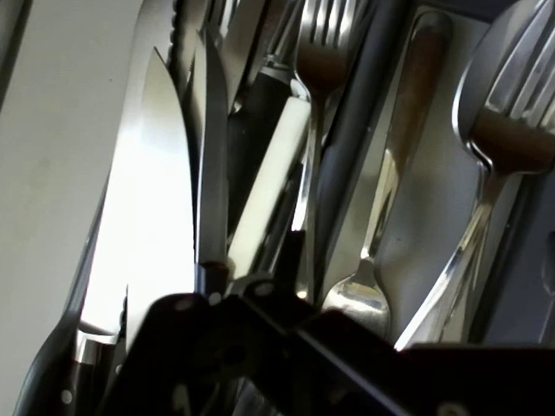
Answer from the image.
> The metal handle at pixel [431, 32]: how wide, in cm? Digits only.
1.7
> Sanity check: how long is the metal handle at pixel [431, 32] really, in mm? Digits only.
135
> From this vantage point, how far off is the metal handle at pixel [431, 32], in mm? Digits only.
233
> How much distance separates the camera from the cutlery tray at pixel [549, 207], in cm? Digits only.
21.1
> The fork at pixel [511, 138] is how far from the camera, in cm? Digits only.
21.5
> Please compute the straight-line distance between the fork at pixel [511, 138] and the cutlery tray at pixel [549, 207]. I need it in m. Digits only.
0.038
